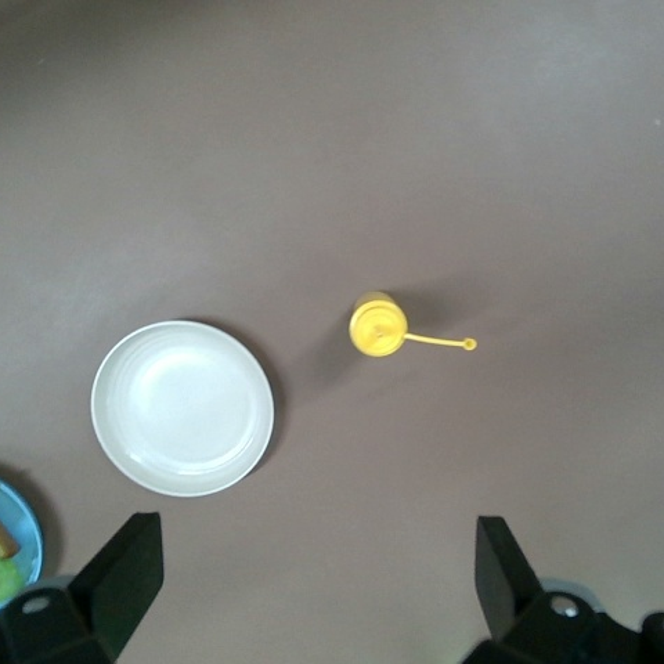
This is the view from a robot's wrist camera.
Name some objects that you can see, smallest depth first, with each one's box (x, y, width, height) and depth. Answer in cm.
yellow squeeze bottle: [350, 292, 127, 65], 44.1 cm
white plate: [91, 321, 183, 176], 59.8 cm

